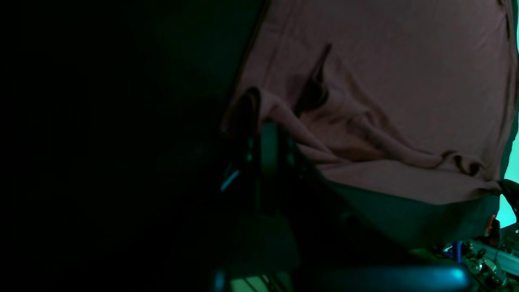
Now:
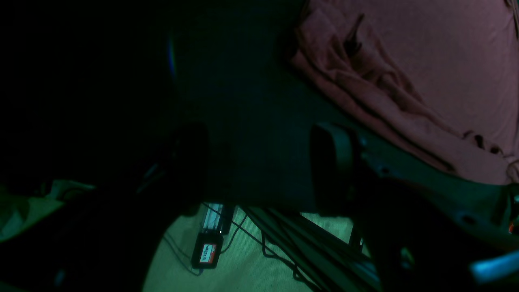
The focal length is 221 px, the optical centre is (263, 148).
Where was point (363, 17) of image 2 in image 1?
[331, 48]
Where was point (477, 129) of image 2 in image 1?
[456, 147]
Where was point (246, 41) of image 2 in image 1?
[166, 107]
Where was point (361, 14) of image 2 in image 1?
[329, 44]
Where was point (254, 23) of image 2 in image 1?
[175, 81]
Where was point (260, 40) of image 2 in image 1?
[187, 102]
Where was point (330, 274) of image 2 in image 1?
out of view
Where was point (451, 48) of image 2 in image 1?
[435, 65]
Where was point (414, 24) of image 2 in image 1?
[394, 45]
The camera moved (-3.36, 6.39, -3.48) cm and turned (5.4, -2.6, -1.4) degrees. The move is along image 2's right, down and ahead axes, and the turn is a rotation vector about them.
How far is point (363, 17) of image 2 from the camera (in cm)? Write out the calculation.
Match in image 1: (331, 48)
Lens distortion: small
With the camera's turn undone = (331, 48) rotated by (-5.4, 2.6, 1.4) degrees = (342, 73)
Parallax in y = 73 - 17 = 56 px
Pixels from centre = 73 - 148 = -75 px
Depth = (focal length · move down - pixels from centre · move ahead) / parallax = (221 · 6.39 - (-75) · (-3.48)) / 56 = (1412.19 - 261) / 56 = 1151.19 / 56 = 20.6 cm
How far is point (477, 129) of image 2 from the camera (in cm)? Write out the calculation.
Match in image 1: (456, 147)
Lens distortion: small
With the camera's turn undone = (456, 147) rotated by (-5.4, 2.6, 1.4) degrees = (475, 173)
Parallax in y = 173 - 129 = 44 px
Pixels from centre = 173 - 148 = 25 px
Depth = (focal length · move down - pixels from centre · move ahead) / parallax = (221 · 6.39 - 25 · (-3.48)) / 44 = (1412.19 - (-87)) / 44 = 1499.19 / 44 = 34.1 cm
